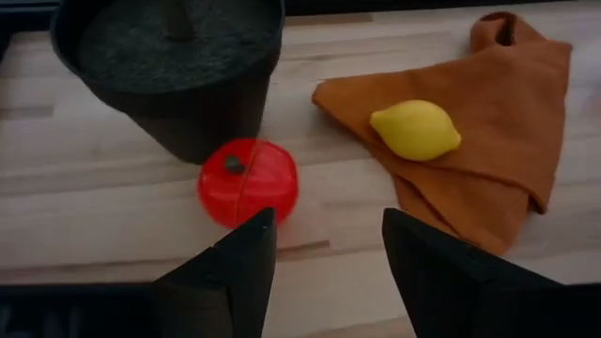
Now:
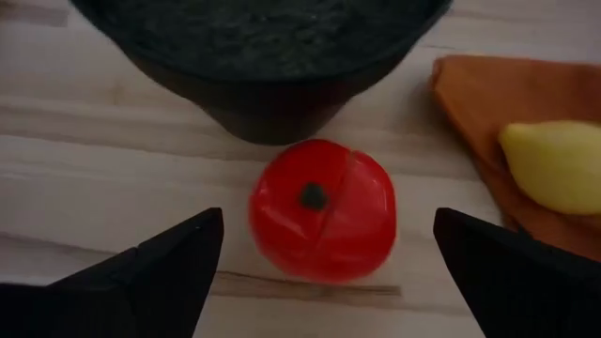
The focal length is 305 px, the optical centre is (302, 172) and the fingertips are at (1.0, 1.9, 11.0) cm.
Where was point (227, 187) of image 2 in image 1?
[188, 197]
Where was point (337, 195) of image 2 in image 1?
[253, 164]
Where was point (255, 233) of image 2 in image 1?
[209, 212]
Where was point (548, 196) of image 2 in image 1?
[408, 151]
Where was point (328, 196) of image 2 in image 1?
[247, 166]
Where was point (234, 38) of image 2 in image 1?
[167, 81]
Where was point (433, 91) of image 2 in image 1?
[314, 101]
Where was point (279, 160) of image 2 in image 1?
[215, 157]
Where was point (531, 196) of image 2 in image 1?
[401, 155]
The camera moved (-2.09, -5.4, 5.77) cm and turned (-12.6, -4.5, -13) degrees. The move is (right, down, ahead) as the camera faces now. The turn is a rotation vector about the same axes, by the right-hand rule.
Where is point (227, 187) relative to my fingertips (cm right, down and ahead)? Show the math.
Match in image 1: (188, 197)
Lens distortion: small
Without the rotation = (188, 197) rotated by (12.6, 4.5, 13) degrees = (218, 107)
Parallax in y = 107 - 187 = -80 px
Pixels from centre = 107 - 172 = -65 px
Depth = (focal length * move down - pixels from centre * move ahead) / parallax = (305 * (-5.4) - (-65) * 5.77) / (-80) = (-1647 - (-375.05)) / (-80) = -1271.95 / (-80) = 15.9 cm
Right of the camera = (x - centre x) * depth / focal length = (227 - 302) * 15.9 / 305 = -3.9 cm
Down from the camera = (y - centre y) * depth / focal length = (187 - 172) * 15.9 / 305 = 0.8 cm
Offset = (right, down, depth) - fingertips = (-3.9, 0.8, 15.9) - (1.0, 1.9, 11.0) = (-4.9, -1.1, 4.9) cm
If I closed now, would that point be between the fingertips? no
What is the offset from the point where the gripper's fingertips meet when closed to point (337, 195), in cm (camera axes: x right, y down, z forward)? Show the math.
Match in image 1: (253, 164)
Lens distortion: small
Without the rotation = (253, 164) rotated by (12.6, 4.5, 13) degrees = (287, 88)
Parallax in y = 88 - 195 = -107 px
Pixels from centre = 88 - 172 = -84 px
Depth = (focal length * move down - pixels from centre * move ahead) / parallax = (305 * (-5.4) - (-84) * 5.77) / (-107) = (-1647 - (-484.68)) / (-107) = -1162.32 / (-107) = 10.9 cm
Right of the camera = (x - centre x) * depth / focal length = (337 - 302) * 10.9 / 305 = 1.3 cm
Down from the camera = (y - centre y) * depth / focal length = (195 - 172) * 10.9 / 305 = 0.8 cm
Offset = (right, down, depth) - fingertips = (1.3, 0.8, 10.9) - (1.0, 1.9, 11.0) = (0.3, -1.1, -0.1) cm
If I closed now, would that point be between the fingertips? maybe
